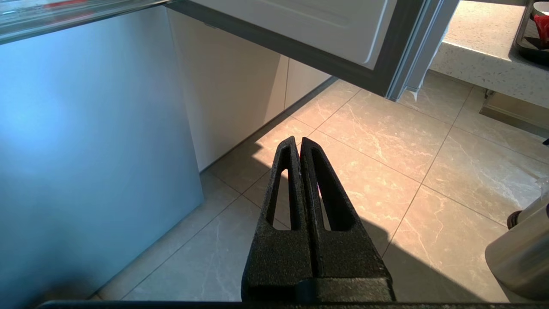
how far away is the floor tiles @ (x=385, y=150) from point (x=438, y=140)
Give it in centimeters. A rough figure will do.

Roughly 36 cm.

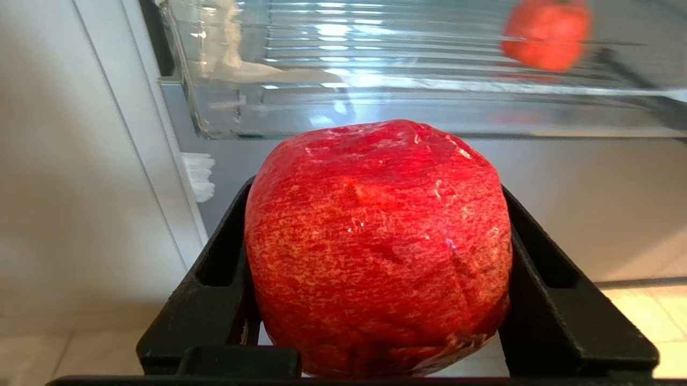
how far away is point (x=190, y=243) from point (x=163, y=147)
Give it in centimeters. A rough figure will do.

Roughly 24 cm.

